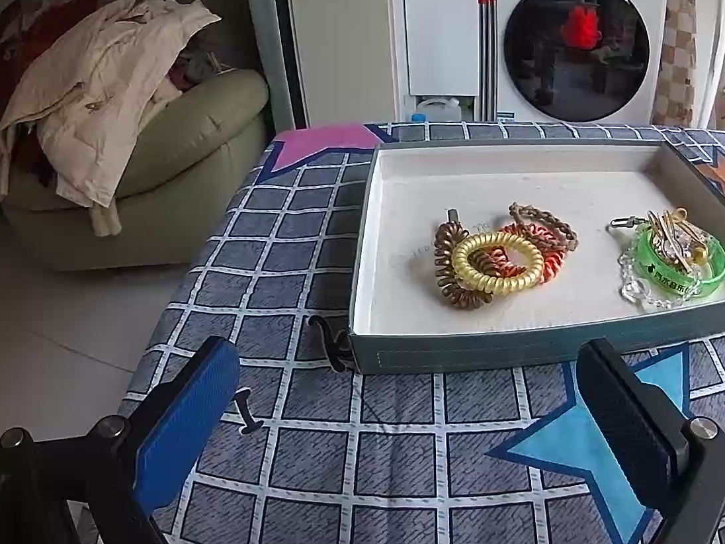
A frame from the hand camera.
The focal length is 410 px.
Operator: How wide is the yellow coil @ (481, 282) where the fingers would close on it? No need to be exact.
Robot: The yellow coil @ (481, 282): about 6 centimeters.
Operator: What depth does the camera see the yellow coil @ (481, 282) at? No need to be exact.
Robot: 23 centimeters or so.
